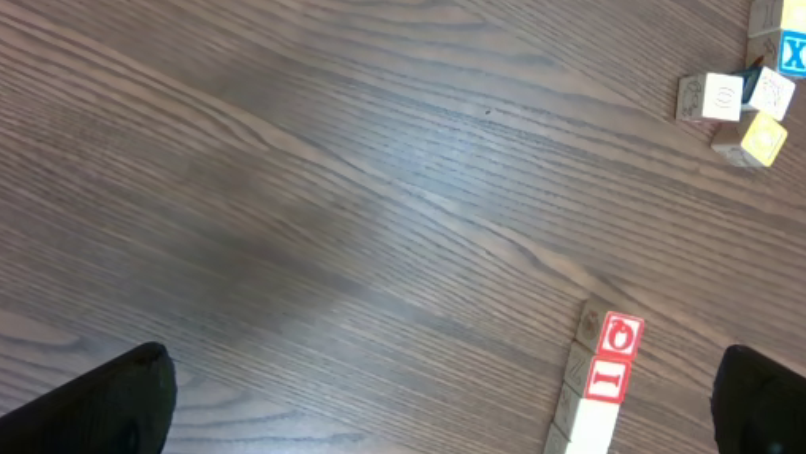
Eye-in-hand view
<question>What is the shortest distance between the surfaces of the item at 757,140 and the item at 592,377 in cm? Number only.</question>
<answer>16.6</answer>
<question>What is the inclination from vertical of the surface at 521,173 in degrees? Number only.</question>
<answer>90</answer>
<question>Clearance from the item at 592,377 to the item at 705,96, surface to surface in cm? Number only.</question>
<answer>17.3</answer>
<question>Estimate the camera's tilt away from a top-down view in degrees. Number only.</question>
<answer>11</answer>
